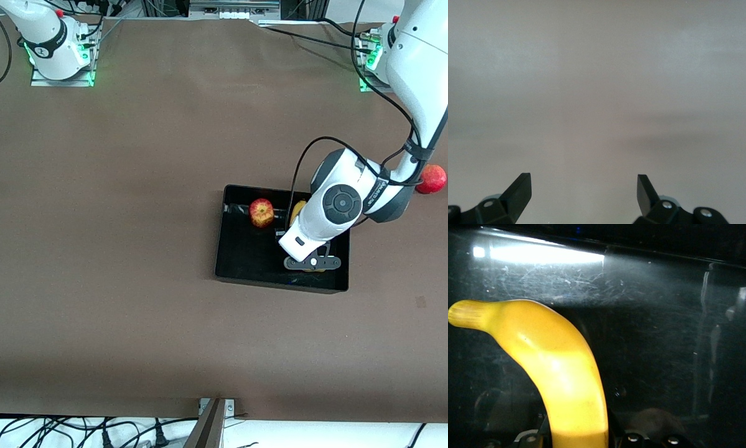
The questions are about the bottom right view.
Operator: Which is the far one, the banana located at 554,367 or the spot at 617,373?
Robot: the spot at 617,373
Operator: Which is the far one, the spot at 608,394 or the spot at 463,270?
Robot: the spot at 608,394
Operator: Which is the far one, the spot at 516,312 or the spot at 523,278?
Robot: the spot at 523,278
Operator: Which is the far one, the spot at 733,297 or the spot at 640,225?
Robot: the spot at 733,297
